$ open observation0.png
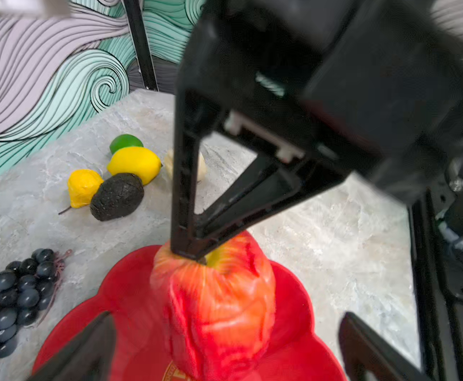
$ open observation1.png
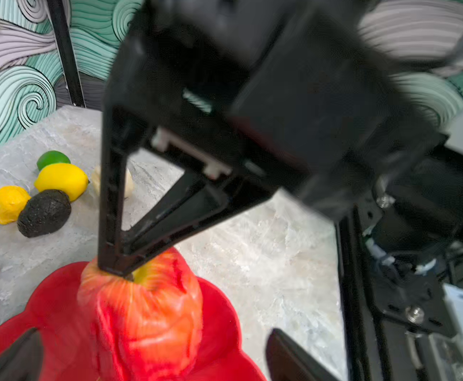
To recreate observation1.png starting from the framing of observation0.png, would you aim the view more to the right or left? right
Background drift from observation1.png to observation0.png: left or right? right
